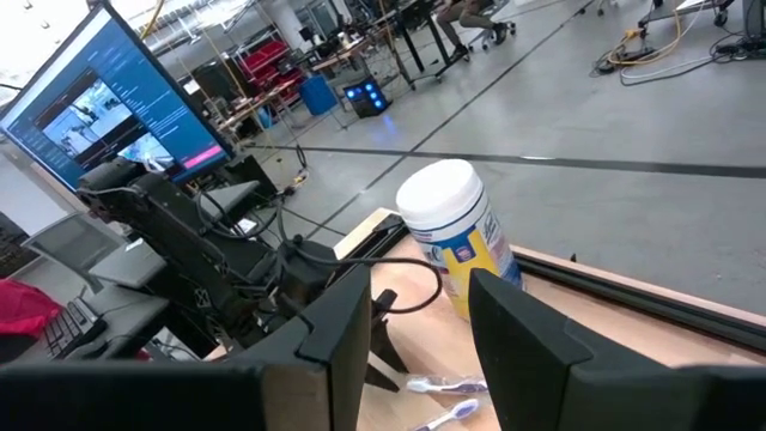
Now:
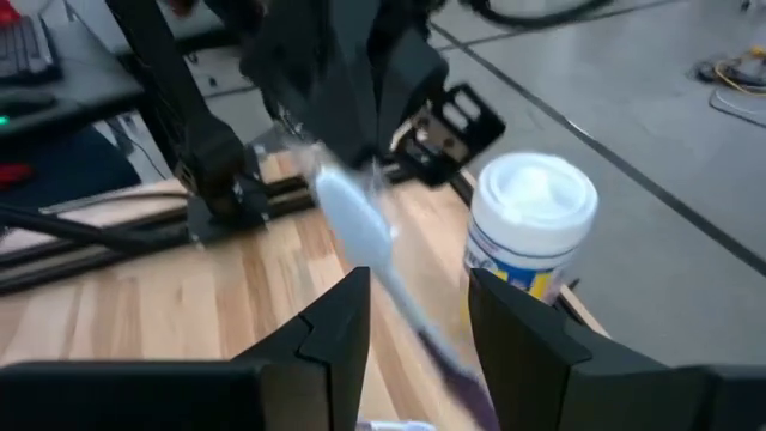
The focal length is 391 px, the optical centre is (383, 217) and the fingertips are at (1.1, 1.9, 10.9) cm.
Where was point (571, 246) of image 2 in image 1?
[473, 199]
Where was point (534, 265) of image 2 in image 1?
[459, 229]
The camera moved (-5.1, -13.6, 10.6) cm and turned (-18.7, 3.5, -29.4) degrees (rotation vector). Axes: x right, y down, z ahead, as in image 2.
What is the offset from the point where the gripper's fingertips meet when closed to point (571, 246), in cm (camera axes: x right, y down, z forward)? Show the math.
In image 1: (473, 199)
Lens distortion: small
Corrected for the turn = (473, 199) rotated by (18.7, -3.5, 29.4) degrees = (483, 115)
Shift in y = 115 - 246 = -131 px
Pixels from centre = 115 - 217 = -102 px
Depth = (focal length * move down - pixels from centre * move ahead) / shift = (391 * (-13.6) - (-102) * 10.6) / (-131) = (-5317.6 - (-1081.2)) / (-131) = -4236.4 / (-131) = 32.3 cm
Right of the camera = (x - centre x) * depth / focal length = (571 - 383) * 32.3 / 391 = 15.5 cm
Down from the camera = (y - centre y) * depth / focal length = (246 - 217) * 32.3 / 391 = 2.4 cm
Offset = (right, down, depth) - fingertips = (15.5, 2.4, 32.3) - (1.1, 1.9, 10.9) = (14.4, 0.5, 21.4) cm
If I closed now, would that point be between the fingertips? no
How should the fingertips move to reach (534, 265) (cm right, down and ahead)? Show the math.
In image 1: (459, 229)
Lens distortion: small
Corrected for the turn = (459, 229) rotated by (18.7, -3.5, 29.4) degrees = (454, 136)
Shift in y = 136 - 265 = -129 px
Pixels from centre = 136 - 217 = -81 px
Depth = (focal length * move down - pixels from centre * move ahead) / shift = (391 * (-13.6) - (-81) * 10.6) / (-129) = (-5317.6 - (-858.6)) / (-129) = -4459 / (-129) = 34.6 cm
Right of the camera = (x - centre x) * depth / focal length = (534 - 383) * 34.6 / 391 = 13.4 cm
Down from the camera = (y - centre y) * depth / focal length = (265 - 217) * 34.6 / 391 = 4.2 cm
Offset = (right, down, depth) - fingertips = (13.4, 4.2, 34.6) - (1.1, 1.9, 10.9) = (12.3, 2.3, 23.7) cm
If I closed now, would that point be between the fingertips? no
